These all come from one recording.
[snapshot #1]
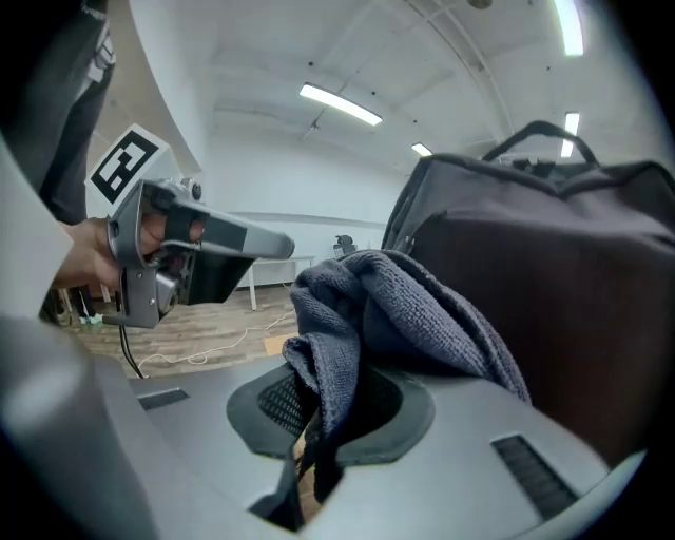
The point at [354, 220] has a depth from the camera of 3.8 metres.
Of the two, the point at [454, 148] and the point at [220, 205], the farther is the point at [454, 148].
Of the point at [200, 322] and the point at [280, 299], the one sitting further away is the point at [280, 299].
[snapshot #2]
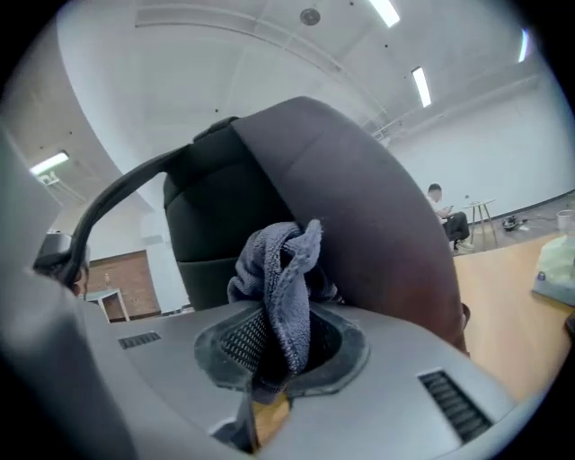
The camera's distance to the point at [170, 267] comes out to 2.3 metres.
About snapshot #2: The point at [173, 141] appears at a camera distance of 2.0 metres.
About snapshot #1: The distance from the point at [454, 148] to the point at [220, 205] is 5.2 metres.
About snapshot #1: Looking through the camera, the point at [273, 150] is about 2.5 metres away.
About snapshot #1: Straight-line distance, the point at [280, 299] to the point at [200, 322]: 1.3 metres.
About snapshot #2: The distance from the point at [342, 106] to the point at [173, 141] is 3.7 metres.
